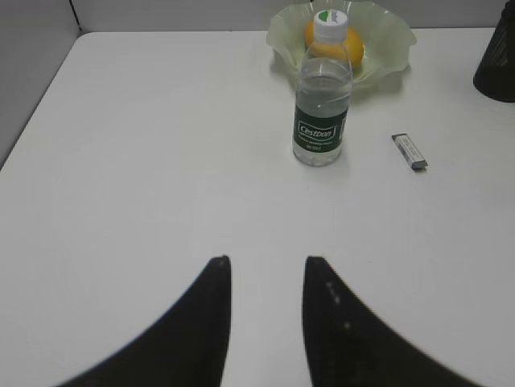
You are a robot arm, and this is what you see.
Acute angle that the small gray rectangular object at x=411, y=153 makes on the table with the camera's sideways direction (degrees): 75
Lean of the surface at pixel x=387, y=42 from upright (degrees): 28
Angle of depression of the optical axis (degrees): 51
